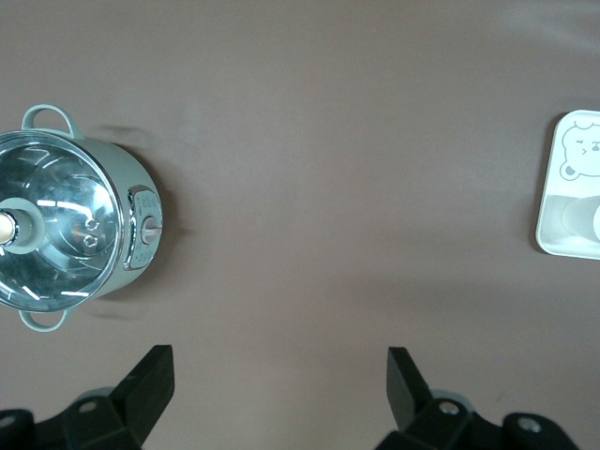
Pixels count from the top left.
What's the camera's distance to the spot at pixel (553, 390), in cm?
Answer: 59.6 cm
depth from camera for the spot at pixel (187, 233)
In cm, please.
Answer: 60.3 cm
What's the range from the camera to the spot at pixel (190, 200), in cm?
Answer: 59.7 cm
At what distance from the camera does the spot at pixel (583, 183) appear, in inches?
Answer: 21.9 in
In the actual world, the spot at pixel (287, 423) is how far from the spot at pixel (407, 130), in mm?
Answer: 531 mm
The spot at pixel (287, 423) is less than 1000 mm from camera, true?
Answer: yep
